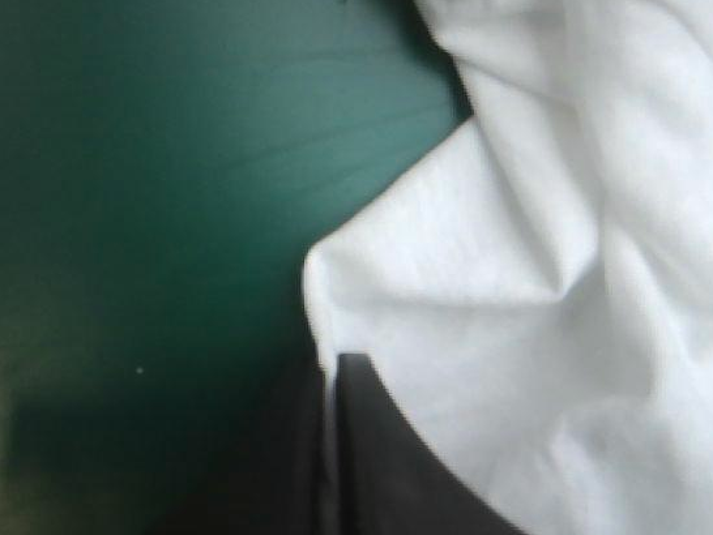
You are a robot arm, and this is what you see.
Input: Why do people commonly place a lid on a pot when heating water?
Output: A lid keeps the heat in, so the water boils sooner.
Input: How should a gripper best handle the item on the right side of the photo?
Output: It should pinch the soft fabric gently at an edge or fold and lift it slowly.
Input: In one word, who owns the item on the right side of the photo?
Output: Unknown.
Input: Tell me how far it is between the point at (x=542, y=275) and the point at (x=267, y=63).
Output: 6.6 cm
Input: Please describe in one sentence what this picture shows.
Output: A close view shows wrinkled white fabric lying on a dark green surface, with a blurry dark shape at the bottom edge.
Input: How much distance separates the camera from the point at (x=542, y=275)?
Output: 12.5 cm
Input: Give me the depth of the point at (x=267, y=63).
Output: 12.0 cm
